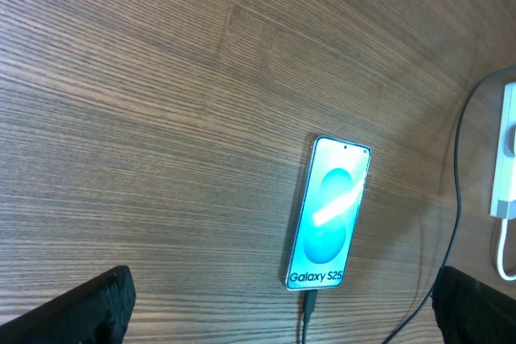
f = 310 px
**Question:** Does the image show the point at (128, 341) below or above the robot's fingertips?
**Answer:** Below

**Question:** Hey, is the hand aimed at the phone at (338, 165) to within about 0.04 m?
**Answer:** No

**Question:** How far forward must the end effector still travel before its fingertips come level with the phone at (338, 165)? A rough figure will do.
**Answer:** 8 in

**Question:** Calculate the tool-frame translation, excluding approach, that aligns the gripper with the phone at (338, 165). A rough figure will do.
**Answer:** 2 in right / 2 in down

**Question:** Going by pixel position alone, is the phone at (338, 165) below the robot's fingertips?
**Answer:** No

